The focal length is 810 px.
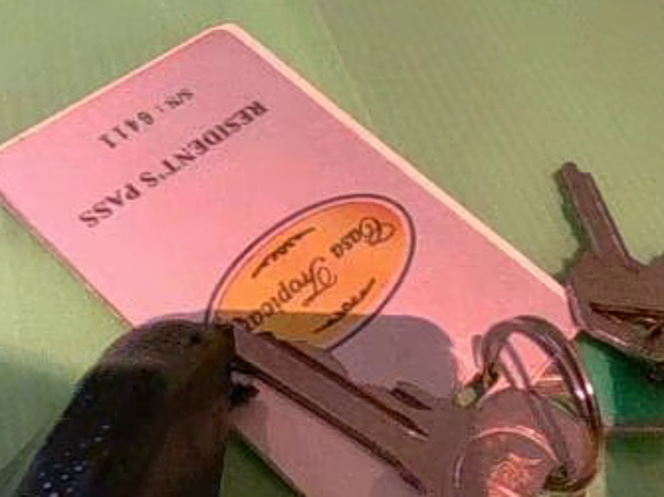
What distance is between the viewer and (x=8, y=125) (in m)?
0.142

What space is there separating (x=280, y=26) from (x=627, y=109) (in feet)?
0.250

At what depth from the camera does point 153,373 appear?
0.082m

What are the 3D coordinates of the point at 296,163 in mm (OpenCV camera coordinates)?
(-6, -15, 139)

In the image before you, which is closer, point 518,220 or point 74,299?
point 74,299

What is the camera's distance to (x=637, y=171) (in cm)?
15.8

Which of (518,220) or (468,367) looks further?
(518,220)

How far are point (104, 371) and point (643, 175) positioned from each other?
0.117m

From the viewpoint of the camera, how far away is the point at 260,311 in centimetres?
12.1

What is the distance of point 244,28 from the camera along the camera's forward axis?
165 millimetres

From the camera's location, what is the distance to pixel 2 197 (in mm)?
130

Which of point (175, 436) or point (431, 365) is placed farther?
point (431, 365)

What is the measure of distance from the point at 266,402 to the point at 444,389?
0.026m

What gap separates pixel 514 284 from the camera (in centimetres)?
12.8

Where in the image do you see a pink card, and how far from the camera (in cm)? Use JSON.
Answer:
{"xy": [246, 238], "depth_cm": 12.9}

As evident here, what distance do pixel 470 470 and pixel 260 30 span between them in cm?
10.0

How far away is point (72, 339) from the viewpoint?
11.9 cm

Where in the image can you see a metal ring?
(546, 379)

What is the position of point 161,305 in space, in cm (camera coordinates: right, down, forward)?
(-2.5, 0.9, 12.1)
